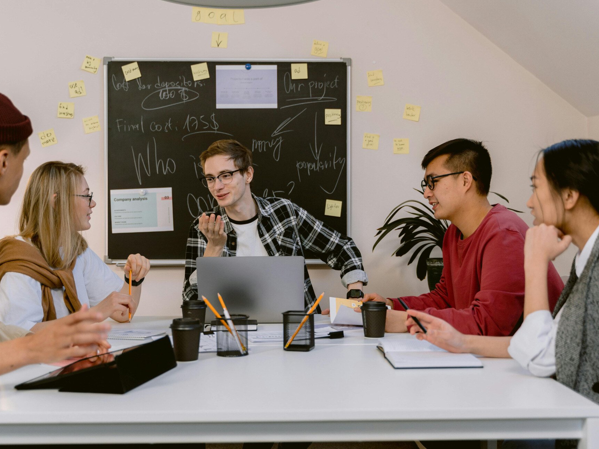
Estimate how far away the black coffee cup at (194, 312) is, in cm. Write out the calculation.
Endpoints: (201, 300), (201, 331)
Physical size ≈ 10.0 cm
Size in pixels = 331 - 300 = 31 px
Focal length ≈ 510 px
Distance = focal length * physical size / size in pixels = 510 * 10.0 / 31 = 164.5 cm
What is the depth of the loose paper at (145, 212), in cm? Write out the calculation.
Endpoints: (110, 210), (172, 210)
Physical size ≈ 36.3 cm
Size in pixels = 172 - 110 = 62 px
Distance = focal length * physical size / size in pixels = 510 * 36.3 / 62 = 298.6 cm
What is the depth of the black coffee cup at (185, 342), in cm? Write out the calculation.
Endpoints: (185, 317), (185, 361)
Physical size ≈ 11.0 cm
Size in pixels = 361 - 317 = 44 px
Distance = focal length * physical size / size in pixels = 510 * 11.0 / 44 = 127.5 cm
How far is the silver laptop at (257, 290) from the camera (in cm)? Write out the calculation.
Endpoints: (197, 291), (303, 289)
Physical size ≈ 36.0 cm
Size in pixels = sqrt((303 - 197)^2 + (291 - 289)^2) = 106 px
Distance = focal length * physical size / size in pixels = 510 * 36.0 / 106 = 173.2 cm
